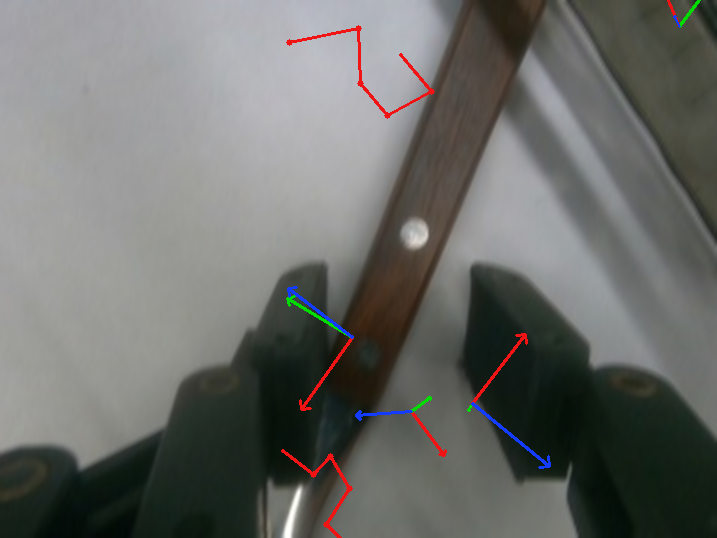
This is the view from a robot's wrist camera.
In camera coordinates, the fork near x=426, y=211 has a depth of 10.1 cm.
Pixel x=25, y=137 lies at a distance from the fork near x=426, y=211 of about 9.3 cm.
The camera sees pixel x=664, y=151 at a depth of 10.6 cm.
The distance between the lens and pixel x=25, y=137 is 11.1 cm.
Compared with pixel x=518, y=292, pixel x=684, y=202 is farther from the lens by 2.8 cm.
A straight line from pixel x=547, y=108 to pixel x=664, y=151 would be 2.7 cm long.
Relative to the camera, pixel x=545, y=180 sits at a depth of 11.0 cm.
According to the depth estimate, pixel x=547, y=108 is 11.0 cm from the camera.
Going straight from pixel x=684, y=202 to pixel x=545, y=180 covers 3.2 cm.
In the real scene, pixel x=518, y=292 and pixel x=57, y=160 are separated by 10.4 cm, point to point.
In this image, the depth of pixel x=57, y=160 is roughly 11.1 cm.
